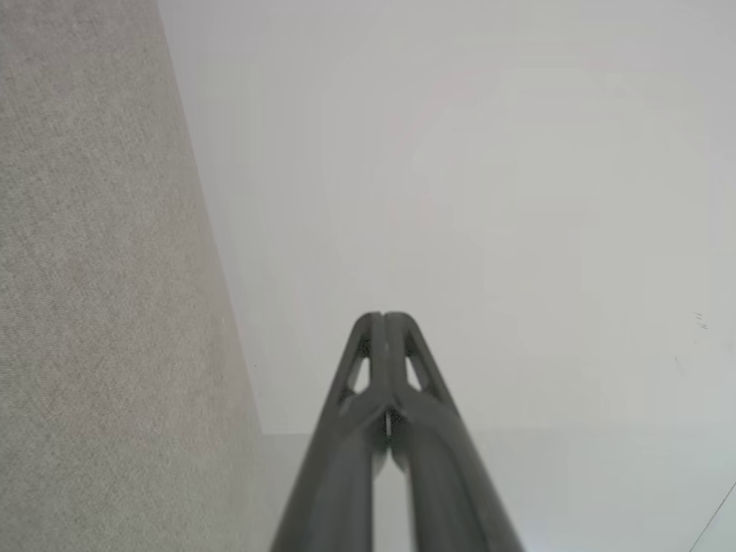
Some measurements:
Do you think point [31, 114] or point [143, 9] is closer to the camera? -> Checking point [31, 114] against point [143, 9], the one with less depth is point [31, 114].
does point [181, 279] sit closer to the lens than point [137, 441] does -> No.
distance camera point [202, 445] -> In this image, the depth of point [202, 445] is roughly 0.381 meters.
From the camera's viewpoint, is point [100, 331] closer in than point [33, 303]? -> No.
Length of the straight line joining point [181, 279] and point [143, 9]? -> Measured point to point, point [181, 279] and point [143, 9] are 0.177 meters apart.
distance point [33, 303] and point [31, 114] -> As the crow flies, point [33, 303] to point [31, 114] is 0.079 meters.
